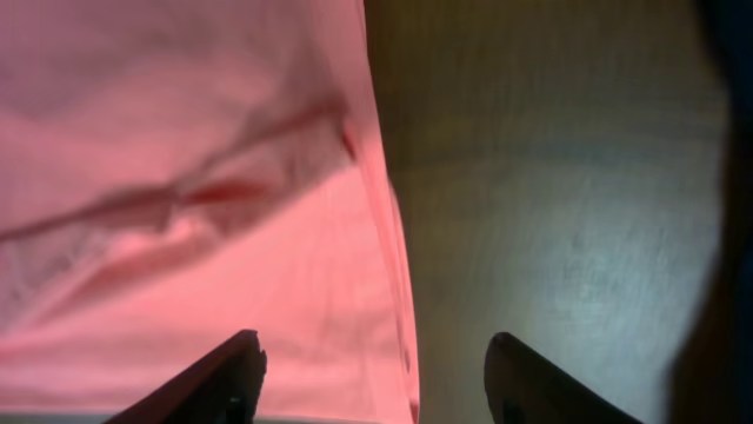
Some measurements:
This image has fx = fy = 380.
<question>Do we move right or left to line up with the pink fabric near column 200, row 218?</question>
<answer>Measured against the claw, the pink fabric near column 200, row 218 lies left.</answer>
<question>If the hand keeps moving straight where it points, how far until the fingertips are level with the pink fabric near column 200, row 218?</question>
<answer>Along the tool axis, the pink fabric near column 200, row 218 sits beyond the tool tip by 101 mm.</answer>
